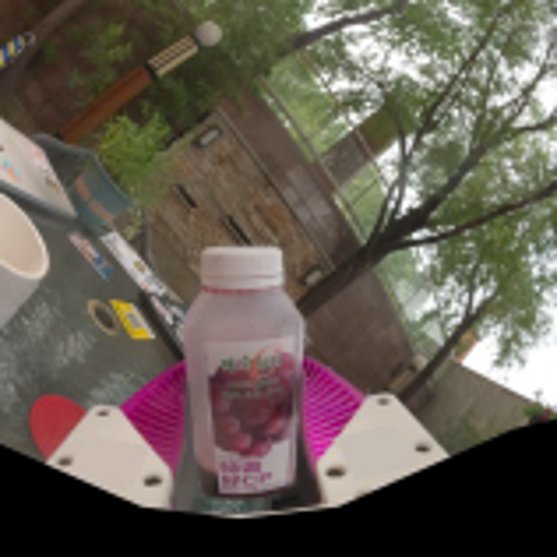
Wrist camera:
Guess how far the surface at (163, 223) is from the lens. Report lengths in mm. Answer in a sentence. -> The surface at (163, 223) sits 2965mm from the camera.
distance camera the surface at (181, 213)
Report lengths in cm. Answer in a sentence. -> The camera sees the surface at (181, 213) at a depth of 299.3cm.
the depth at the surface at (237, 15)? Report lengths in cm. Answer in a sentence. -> The camera is separated from the surface at (237, 15) by 216.4cm.
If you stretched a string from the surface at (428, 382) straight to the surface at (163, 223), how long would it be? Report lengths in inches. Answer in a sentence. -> The distance of the surface at (428, 382) from the surface at (163, 223) is about 209.9in.
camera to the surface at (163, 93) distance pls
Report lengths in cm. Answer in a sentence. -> The range from the camera to the surface at (163, 93) is 213.7cm.
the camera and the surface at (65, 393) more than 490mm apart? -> no
